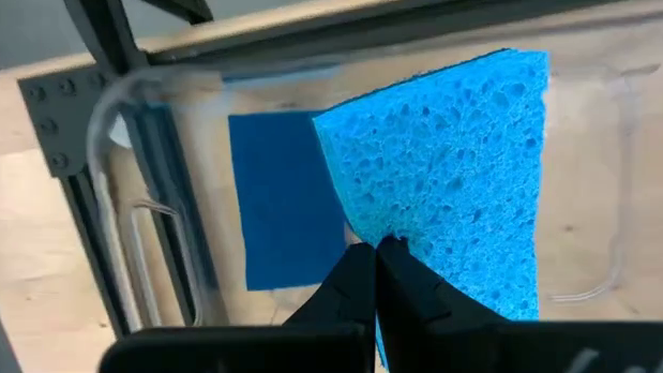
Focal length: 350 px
> Along the optical axis, what's the offset from the blue sponge located at <451, 174> to pixel <289, 183>?
3.4 inches
> Along the optical axis, what's the offset from pixel <77, 62> to pixel <55, 322>?
2.5 inches
> Along the optical axis, what's the offset from pixel <550, 44> to pixel <170, 135>?
1.4 inches
> How far does pixel <523, 12> lie from the point of view of this shot?
6.7 inches
> From pixel <141, 69>, how far is the blue sponge located at <451, 174>?
6.9 inches
> what is distance of pixel <141, 69> to the camera
7.4 inches
> Tell me the distance between pixel <550, 44> and pixel <523, 12>.
1.0 inches
